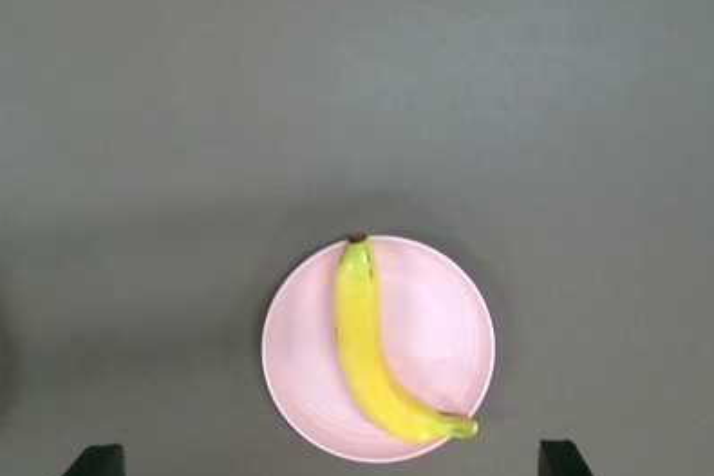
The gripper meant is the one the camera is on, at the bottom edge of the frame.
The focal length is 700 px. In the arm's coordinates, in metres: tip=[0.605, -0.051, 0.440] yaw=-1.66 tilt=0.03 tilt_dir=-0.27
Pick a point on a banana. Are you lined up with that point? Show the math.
Banana: at (384, 400)
Where the gripper would land: (358, 226)
Gap right in the image ≈ 0.019 m
Gap up in the image ≈ -0.145 m
Image right, in the arm's axes = (cos(yaw), sin(yaw)) = (cos(-1.66), sin(-1.66)) = (-0.089, -0.996)
Image up, in the arm's axes = (-sin(yaw), cos(yaw)) = (0.996, -0.089)
Move = gap right × image right + gap up × image up = 0.019 × (-0.089, -0.996) + (-0.145) × (0.996, -0.089) = (-0.146, -0.006) m
Goal = tip + move = (0.605, -0.051) + (-0.146, -0.006) = (0.459, -0.057) m
Length of the move = √((-0.146)² + (-0.006)²) = 0.146 m
Lined up (within 0.02 m)? 0.146 ≥ 0.02, so no
